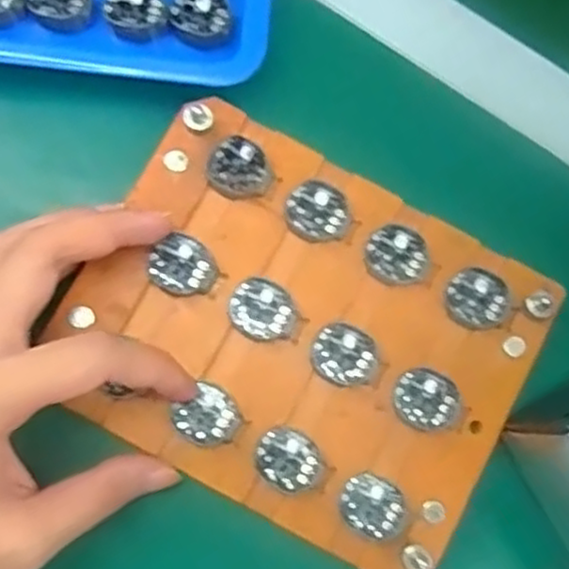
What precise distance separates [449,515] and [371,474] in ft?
0.121

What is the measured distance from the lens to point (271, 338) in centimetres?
30.5

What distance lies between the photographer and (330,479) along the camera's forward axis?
29.6 centimetres

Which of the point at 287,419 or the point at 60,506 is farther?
the point at 287,419

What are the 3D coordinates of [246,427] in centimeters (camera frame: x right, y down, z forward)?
(-1.6, 6.0, 29.9)

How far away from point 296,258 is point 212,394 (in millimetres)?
69

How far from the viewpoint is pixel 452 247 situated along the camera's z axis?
318 millimetres

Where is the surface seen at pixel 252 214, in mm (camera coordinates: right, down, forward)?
(-14, -30, 316)

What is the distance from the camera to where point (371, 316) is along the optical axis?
311 mm

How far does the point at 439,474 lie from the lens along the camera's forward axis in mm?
299

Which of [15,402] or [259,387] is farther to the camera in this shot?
[259,387]

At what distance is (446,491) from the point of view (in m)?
0.298

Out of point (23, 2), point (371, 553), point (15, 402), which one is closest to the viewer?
point (15, 402)

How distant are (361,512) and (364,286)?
0.095 meters

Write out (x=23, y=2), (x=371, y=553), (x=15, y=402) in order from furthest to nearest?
(x=23, y=2) > (x=371, y=553) > (x=15, y=402)

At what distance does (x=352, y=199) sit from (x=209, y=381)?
10.0cm

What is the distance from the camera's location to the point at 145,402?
295 mm

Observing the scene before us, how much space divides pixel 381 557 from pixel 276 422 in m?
0.069

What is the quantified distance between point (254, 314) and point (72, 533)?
111 mm

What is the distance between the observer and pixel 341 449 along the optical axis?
29.8 centimetres

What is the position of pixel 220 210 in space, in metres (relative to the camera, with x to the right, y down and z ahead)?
(-0.028, -0.032, 0.317)

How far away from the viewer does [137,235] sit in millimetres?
292

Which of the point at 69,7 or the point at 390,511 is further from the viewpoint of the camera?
the point at 69,7
